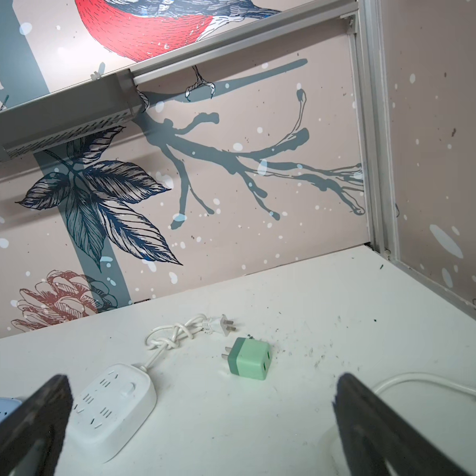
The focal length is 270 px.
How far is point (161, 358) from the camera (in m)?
0.417
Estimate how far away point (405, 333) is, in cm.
33.2
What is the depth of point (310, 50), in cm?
48.9
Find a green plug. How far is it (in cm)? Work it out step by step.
Pixel: (248, 357)
Opposite edges: (228, 353), (270, 362)
Apparent size = √((270 - 228)² + (362 - 353)²) = 43 px
Physical size ≈ 5.3 cm
Depth = focal length × physical size / apparent size = 270 × 5.3 / 43 = 33.3 cm
